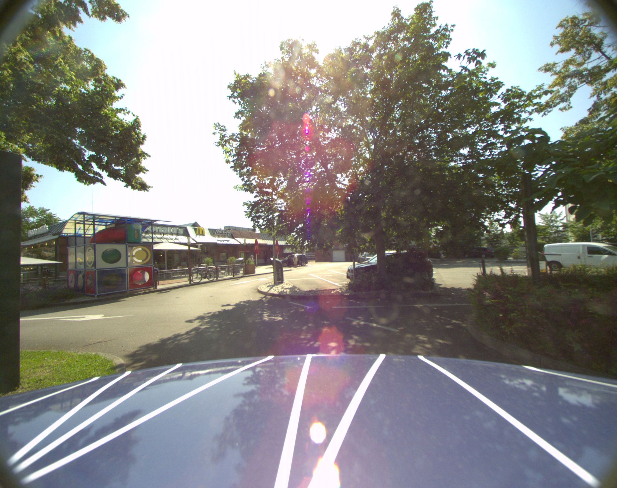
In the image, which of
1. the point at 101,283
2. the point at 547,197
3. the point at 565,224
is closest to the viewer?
the point at 547,197

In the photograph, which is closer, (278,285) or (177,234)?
(278,285)

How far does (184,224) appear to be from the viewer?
2716cm

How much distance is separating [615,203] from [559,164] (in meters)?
1.45

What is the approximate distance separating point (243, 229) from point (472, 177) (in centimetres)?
3403

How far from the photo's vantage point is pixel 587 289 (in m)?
4.88

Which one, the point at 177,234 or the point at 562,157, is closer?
the point at 562,157

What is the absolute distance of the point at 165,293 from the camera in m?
12.0

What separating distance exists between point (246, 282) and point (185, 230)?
1466cm

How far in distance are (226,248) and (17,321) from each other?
73.1 ft

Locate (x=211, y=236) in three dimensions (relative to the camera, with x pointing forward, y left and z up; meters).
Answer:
(26.79, 12.15, 1.18)

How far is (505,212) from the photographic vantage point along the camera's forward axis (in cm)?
651

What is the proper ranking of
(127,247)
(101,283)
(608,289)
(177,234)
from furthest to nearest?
(177,234) → (127,247) → (101,283) → (608,289)

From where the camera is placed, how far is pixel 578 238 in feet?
93.6

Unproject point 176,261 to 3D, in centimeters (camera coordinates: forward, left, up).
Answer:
(2324, 1426, -157)

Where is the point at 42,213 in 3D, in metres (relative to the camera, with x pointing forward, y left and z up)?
(28.48, 35.08, 4.37)

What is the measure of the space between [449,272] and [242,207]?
55.1 ft

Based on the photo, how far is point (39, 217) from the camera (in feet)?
92.9

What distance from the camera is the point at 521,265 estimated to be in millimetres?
19867

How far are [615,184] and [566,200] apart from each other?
0.40m

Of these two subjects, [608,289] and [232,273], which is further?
[232,273]

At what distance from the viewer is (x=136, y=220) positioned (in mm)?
11414

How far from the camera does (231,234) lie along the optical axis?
29.4 m
